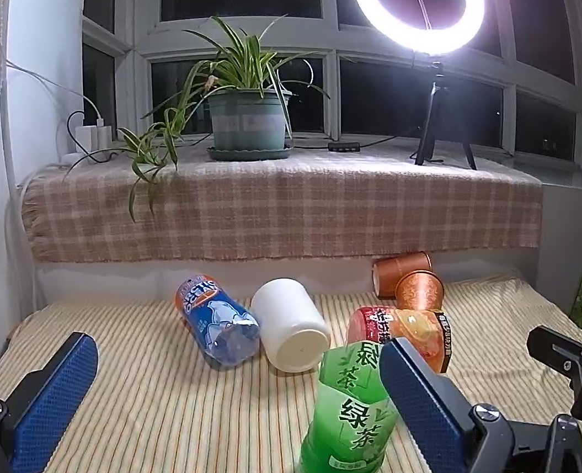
depth of the spot at pixel x=90, y=121
Answer:
about 69.8 cm
Could you estimate how far the spot at pixel x=69, y=126 is from the camera?
Answer:
about 56.0 cm
Which is nearer to the camera, would you say: the spot at pixel x=484, y=169 or the spot at pixel x=375, y=40?
Answer:
the spot at pixel x=484, y=169
What is the depth value of the spot at pixel x=67, y=311?
Answer:
about 43.0 cm
What's the length of the vector from the spot at pixel x=22, y=216 to the spot at pixel x=484, y=169?
Answer:
about 81.0 cm
Does the spot at pixel x=22, y=216 sit beyond the 30 cm mark from the camera?
Answer:
yes
From the spot at pixel x=90, y=121, how far is the spot at pixel x=69, y=126?
Answer:
about 15.6 cm
is the spot at pixel x=195, y=201 further away than 86 cm from cam
Answer:
no
